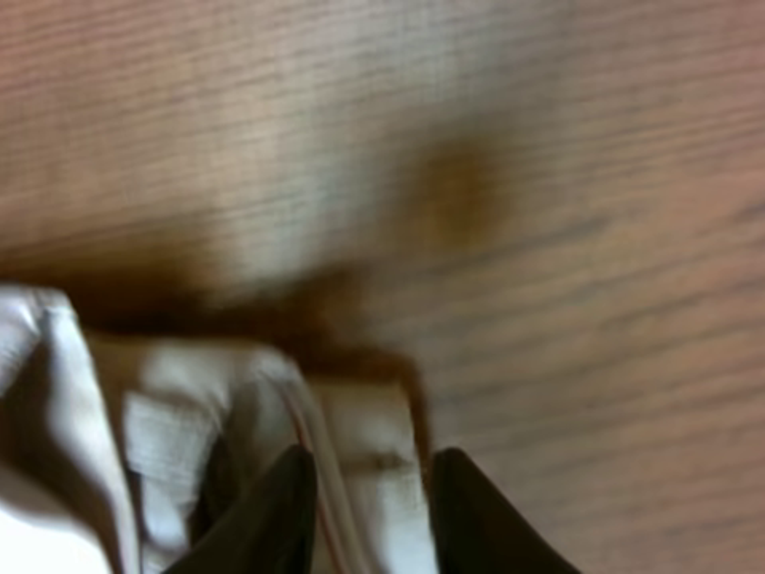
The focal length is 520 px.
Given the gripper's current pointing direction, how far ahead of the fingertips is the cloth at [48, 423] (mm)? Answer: 32 millimeters
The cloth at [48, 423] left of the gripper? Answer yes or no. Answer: yes
